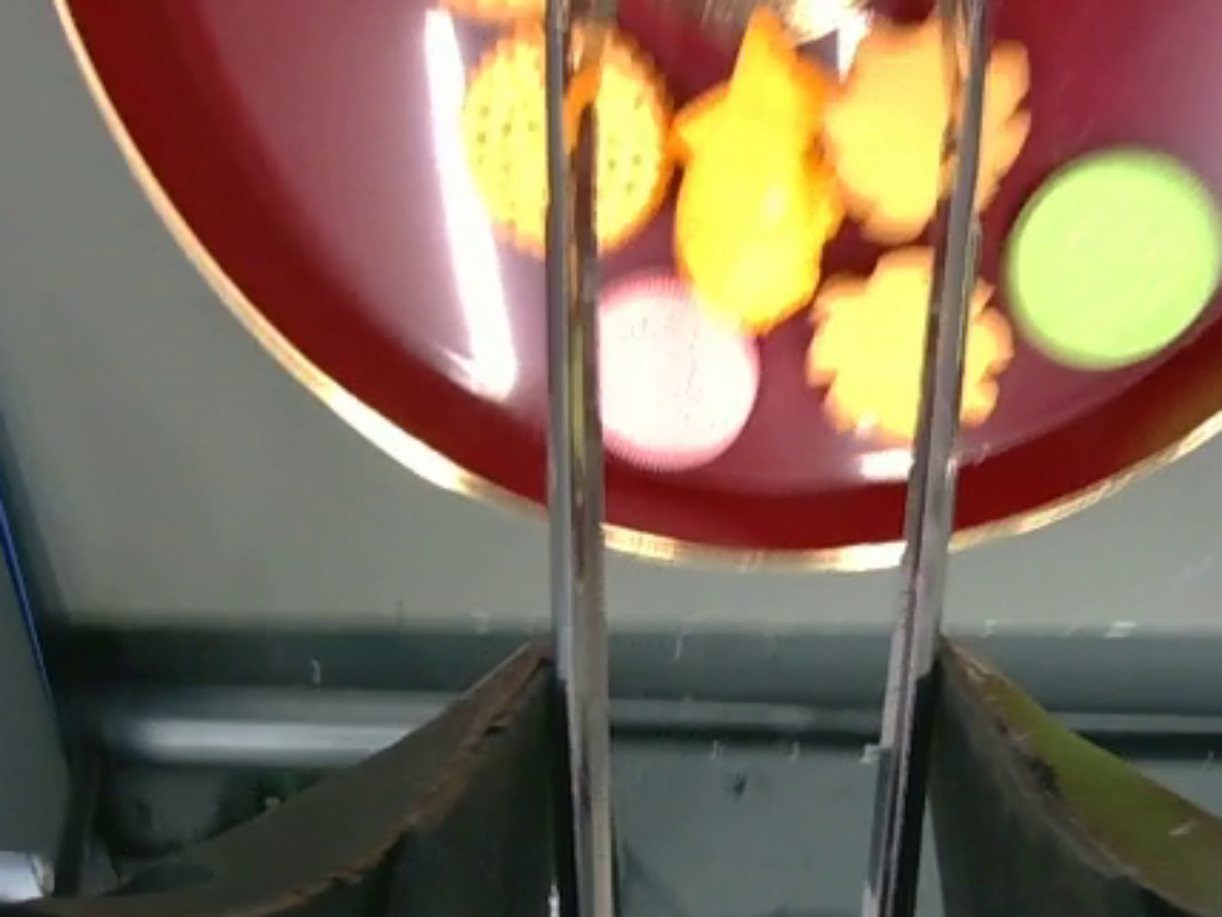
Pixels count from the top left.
Q: Seen from the camera, does reaching the pink cookie at (680, 375) from its left put the hand between the orange flower cookie at (866, 361) and the pink cookie at (680, 375)?
A: no
Q: A robot computes the horizontal offset from the orange flower cookie at (866, 361) to the pink cookie at (680, 375) in image pixels, with x increasing rightward. Is that offset positive or negative?
A: negative
